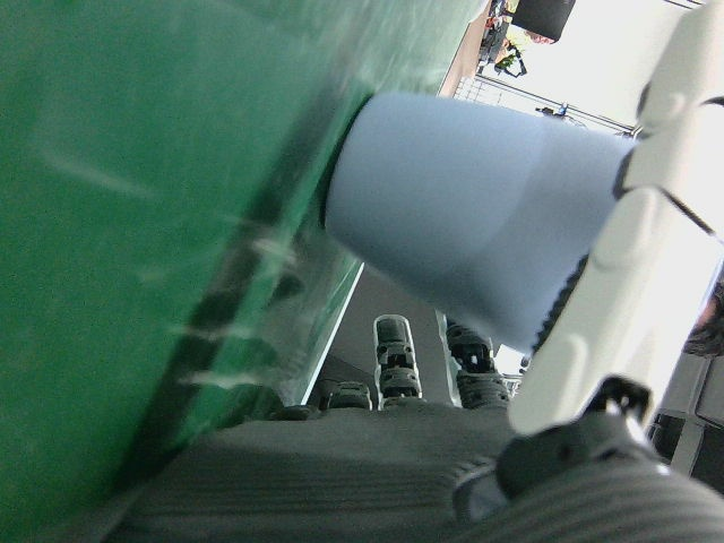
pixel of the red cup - not in frame
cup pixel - (475,215)
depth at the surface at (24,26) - 4.5 cm
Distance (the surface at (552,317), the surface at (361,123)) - 8.7 cm
